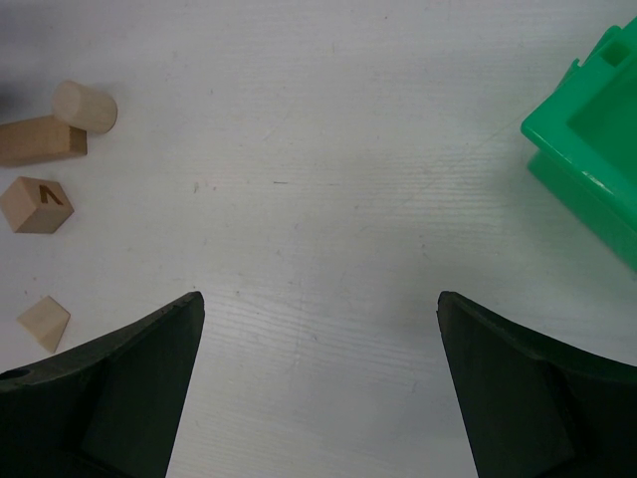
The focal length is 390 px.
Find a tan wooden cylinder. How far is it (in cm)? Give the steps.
Location: (85, 106)
Edges: (78, 127), (91, 88)
Size in pixels = √((91 − 78)² + (127 − 88)²) = 41 px
Actual size ≈ 2.9 cm
Depth = focal length × actual size ÷ size in pixels = 390 × 2.9 ÷ 41 = 27.6 cm
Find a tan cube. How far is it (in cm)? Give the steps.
Location: (37, 204)
Edges: (35, 233), (38, 179)
Size in pixels = √((38 − 35)² + (233 − 179)²) = 54 px
Actual size ≈ 4.1 cm
Depth = focal length × actual size ÷ size in pixels = 390 × 4.1 ÷ 54 = 29.6 cm
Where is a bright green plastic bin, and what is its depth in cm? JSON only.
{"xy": [587, 149], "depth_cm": 12.7}
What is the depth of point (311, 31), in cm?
24.1
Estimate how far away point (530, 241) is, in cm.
20.1
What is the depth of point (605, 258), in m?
0.190
